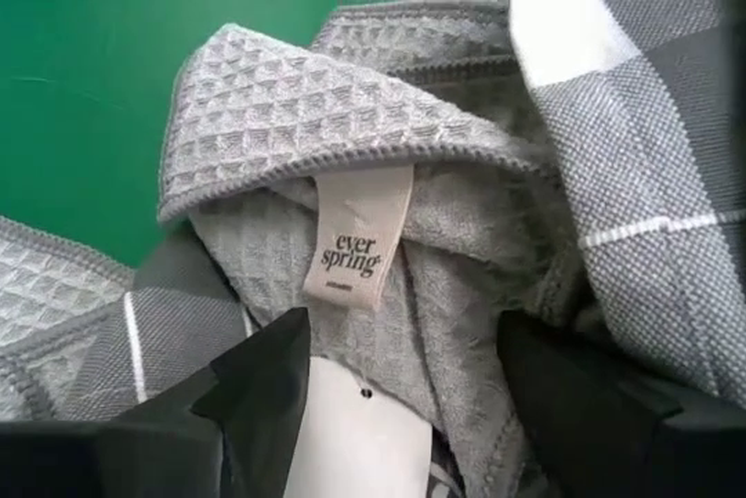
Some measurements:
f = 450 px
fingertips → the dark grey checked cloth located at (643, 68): 7.0cm
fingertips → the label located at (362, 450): 3.5cm
